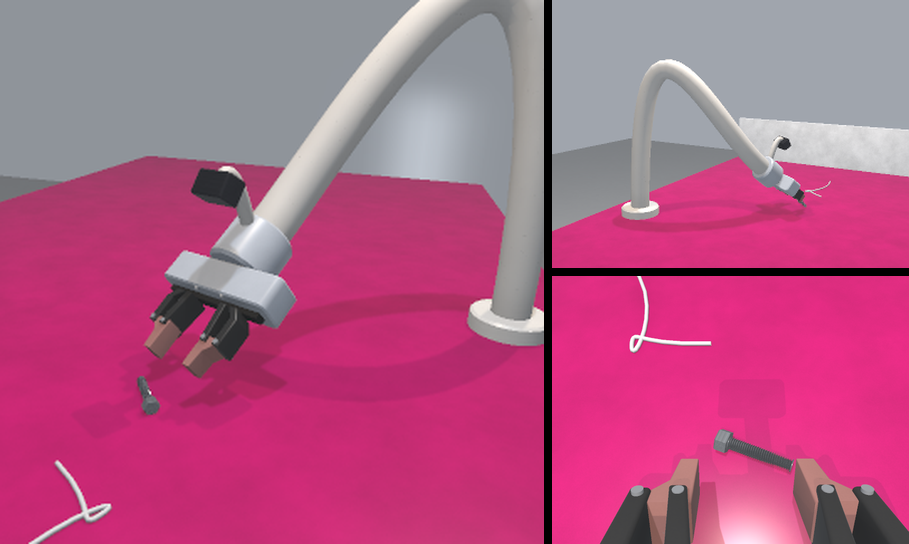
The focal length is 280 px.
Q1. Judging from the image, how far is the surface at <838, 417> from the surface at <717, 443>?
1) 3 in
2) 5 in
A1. 1)

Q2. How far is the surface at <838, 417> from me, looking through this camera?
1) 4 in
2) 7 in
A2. 2)

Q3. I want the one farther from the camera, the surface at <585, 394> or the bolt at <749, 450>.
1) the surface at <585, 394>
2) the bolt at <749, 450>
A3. 1)

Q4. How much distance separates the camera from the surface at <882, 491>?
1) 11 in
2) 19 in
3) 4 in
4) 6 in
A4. 4)

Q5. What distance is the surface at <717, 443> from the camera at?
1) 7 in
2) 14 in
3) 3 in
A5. 1)

